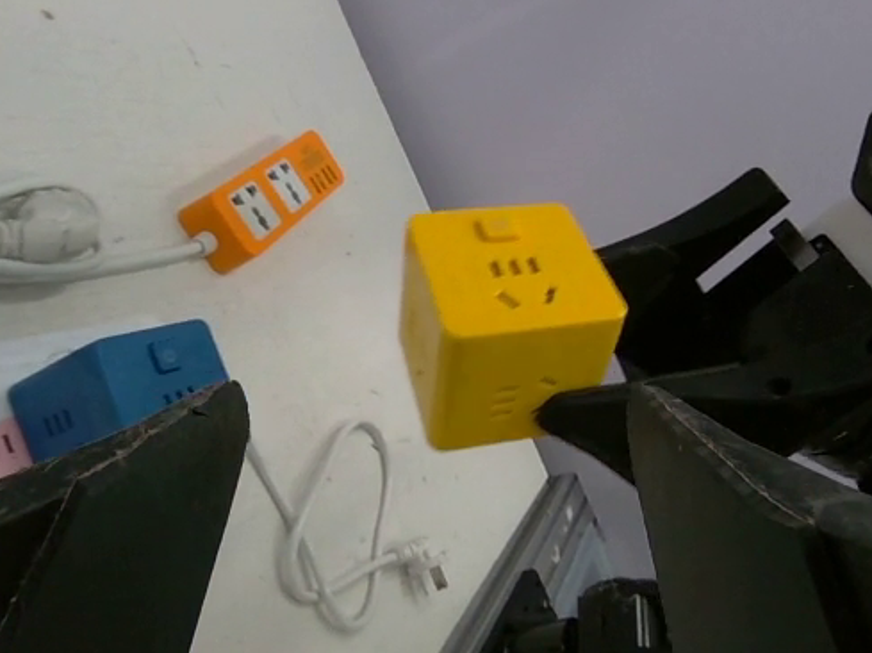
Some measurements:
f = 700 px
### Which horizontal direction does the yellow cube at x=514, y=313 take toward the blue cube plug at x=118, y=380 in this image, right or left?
Left.

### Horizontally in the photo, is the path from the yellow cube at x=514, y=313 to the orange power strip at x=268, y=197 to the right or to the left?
Left.

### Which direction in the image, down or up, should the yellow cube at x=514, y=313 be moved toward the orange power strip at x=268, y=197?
Up.

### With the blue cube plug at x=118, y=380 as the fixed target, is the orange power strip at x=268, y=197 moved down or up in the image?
Down.

